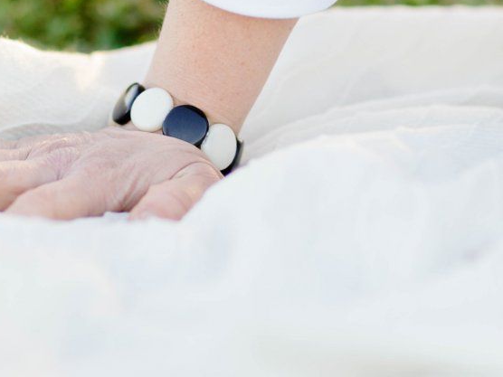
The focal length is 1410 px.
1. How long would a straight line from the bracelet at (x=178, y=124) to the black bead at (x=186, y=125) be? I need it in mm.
4
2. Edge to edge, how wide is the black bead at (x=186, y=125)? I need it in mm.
24
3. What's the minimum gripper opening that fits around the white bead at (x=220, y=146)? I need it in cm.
2.5
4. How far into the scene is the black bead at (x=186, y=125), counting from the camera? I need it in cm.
76.5
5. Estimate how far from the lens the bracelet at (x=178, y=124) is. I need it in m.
0.765
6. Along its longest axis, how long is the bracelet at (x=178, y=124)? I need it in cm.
7.4
